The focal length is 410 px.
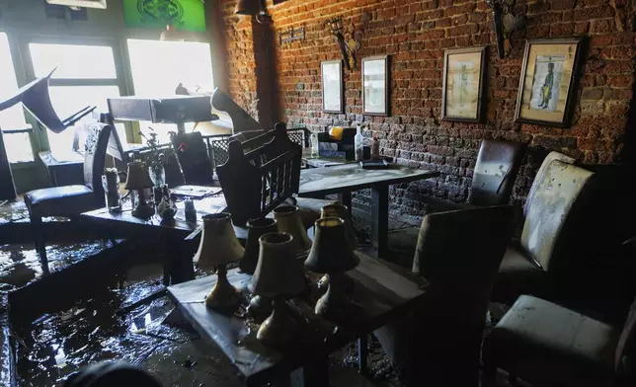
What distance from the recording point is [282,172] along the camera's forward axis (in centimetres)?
216

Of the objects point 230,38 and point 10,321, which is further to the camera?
point 230,38

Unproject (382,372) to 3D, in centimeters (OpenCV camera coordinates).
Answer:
(33, 90, 205)

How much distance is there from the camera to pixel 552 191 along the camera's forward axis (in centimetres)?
217

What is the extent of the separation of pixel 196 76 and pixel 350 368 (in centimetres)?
505

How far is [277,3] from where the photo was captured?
198 inches

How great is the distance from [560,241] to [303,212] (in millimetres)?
1307

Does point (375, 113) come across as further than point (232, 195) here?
Yes

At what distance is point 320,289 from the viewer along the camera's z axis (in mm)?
1449

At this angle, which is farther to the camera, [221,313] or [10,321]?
[10,321]

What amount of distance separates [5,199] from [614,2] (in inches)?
227

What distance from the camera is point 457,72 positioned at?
3.41m

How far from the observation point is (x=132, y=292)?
296 cm

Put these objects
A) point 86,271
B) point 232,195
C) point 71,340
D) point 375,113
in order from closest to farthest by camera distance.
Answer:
1. point 232,195
2. point 71,340
3. point 86,271
4. point 375,113

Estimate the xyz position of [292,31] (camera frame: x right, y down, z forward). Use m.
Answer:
(-0.31, -2.00, 5.02)

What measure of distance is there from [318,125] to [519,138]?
2.50 meters

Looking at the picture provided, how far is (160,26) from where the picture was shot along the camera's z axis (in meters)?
5.45

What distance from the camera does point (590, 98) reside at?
2.66m

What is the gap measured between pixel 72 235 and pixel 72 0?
2.67m

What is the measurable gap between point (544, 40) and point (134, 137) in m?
4.99

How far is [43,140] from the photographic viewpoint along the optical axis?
495cm

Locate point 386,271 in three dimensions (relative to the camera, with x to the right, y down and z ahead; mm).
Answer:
(268, 307, 1596)

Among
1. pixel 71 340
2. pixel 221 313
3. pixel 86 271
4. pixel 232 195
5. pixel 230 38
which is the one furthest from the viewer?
pixel 230 38
